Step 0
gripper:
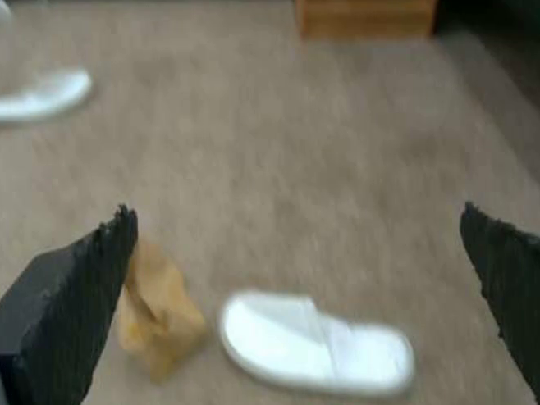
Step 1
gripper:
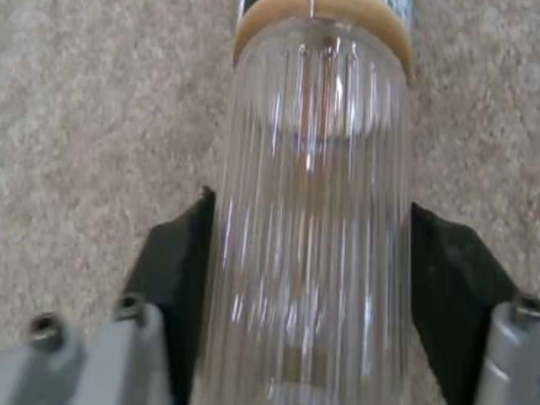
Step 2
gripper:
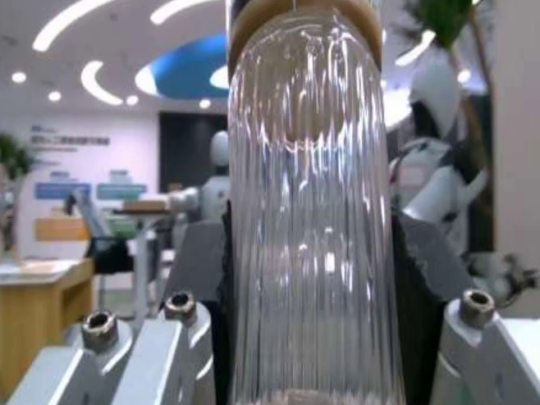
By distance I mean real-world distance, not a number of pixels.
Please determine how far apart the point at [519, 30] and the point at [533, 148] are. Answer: 43.6cm
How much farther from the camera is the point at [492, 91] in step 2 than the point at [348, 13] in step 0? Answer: 85.8cm
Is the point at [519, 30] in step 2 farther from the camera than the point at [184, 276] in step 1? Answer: yes
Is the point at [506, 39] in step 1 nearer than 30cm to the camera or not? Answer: yes
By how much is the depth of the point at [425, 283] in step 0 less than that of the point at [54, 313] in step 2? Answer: 117.9cm
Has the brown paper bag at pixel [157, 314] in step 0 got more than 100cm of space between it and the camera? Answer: no
